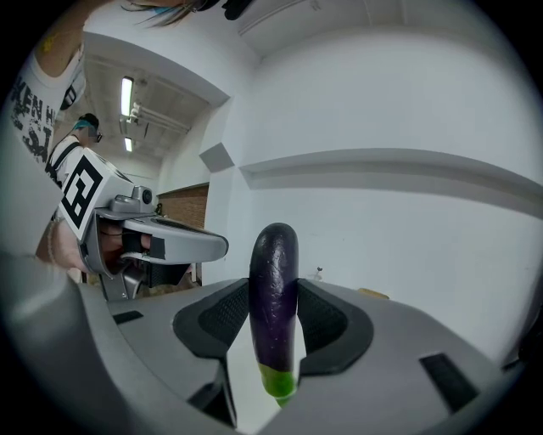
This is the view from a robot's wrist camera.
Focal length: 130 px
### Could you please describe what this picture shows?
The picture shows a wide-angle view of a gripper's dark jaws around an eggplant, with a person and another hand-held device at the left of a bright room.

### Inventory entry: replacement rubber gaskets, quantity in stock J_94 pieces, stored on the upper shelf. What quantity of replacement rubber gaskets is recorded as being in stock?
The recorded quantity in stock is J_94 pieces.

### What's the depth to the spot at (285, 126)? Give it in m.
0.774m

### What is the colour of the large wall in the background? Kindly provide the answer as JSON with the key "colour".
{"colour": "white"}

### Of the eggplant @ (274, 279) and the spot at (323, 178), which sits deeper in the scene?
The spot at (323, 178)

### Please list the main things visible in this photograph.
Eggplant, gripper jaws, hand-held device, person, ceiling lights

